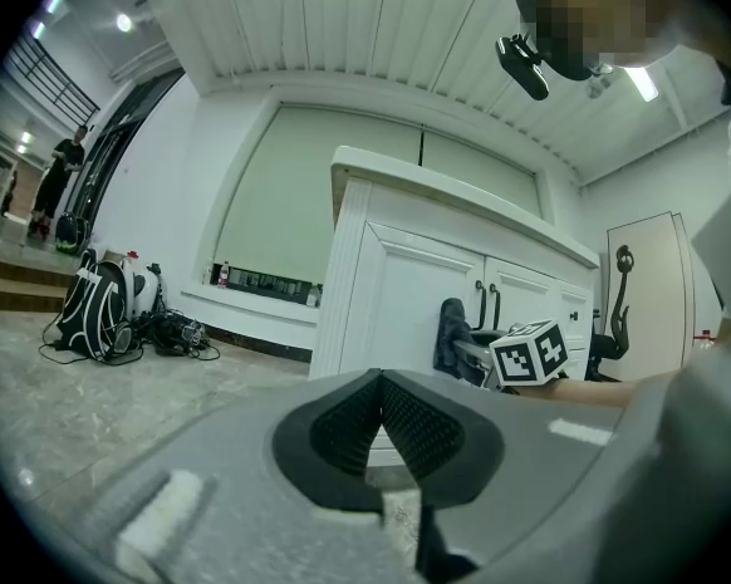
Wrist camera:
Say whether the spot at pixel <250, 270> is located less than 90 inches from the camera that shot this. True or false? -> True
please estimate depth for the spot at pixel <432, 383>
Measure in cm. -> That's 9.2 centimeters.
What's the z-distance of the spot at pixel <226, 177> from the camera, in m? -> It's roughly 1.282 meters from the lens.
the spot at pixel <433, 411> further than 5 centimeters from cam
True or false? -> True
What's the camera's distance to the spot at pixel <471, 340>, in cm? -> 31.8 centimeters, roughly.
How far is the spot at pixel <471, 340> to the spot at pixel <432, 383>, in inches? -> Roughly 11.1 inches.
